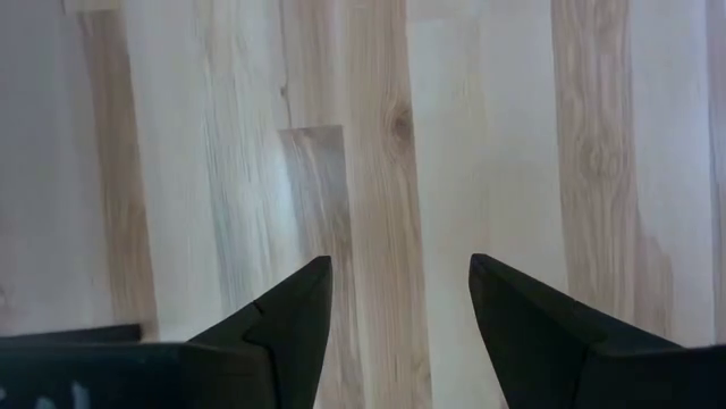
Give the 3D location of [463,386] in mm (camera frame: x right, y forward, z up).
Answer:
(61, 232, -113)

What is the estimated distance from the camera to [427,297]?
0.230 m

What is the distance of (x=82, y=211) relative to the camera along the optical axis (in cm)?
23.5

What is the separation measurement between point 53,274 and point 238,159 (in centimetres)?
14.5

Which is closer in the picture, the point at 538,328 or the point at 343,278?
the point at 538,328

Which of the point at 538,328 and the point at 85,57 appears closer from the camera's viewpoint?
the point at 538,328

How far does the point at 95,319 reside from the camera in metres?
0.239

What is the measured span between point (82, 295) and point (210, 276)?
8.8 cm

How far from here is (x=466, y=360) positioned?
23.1 centimetres

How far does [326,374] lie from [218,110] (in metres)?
0.180

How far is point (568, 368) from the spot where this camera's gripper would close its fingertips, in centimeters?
5.5

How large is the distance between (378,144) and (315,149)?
0.127 ft

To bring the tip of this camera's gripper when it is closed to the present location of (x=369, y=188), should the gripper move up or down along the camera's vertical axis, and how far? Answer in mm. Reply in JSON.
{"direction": "up", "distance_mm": 32}

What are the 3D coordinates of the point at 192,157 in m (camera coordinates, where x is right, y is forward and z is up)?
(-0.110, 0.231, 0.032)

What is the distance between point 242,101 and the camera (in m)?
0.228

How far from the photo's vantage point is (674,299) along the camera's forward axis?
0.737ft

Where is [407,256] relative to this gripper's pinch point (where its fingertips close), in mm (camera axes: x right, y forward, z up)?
(15, 120, -11)

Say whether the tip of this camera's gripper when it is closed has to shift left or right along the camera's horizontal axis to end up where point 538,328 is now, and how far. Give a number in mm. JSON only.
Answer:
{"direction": "right", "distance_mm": 23}

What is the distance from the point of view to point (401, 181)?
0.745 ft

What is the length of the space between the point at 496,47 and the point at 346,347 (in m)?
0.207

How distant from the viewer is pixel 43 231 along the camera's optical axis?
237mm

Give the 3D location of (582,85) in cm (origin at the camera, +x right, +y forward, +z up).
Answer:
(13.0, 22.0, 7.4)

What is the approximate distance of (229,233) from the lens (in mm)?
233

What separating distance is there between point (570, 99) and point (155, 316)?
11.58 inches
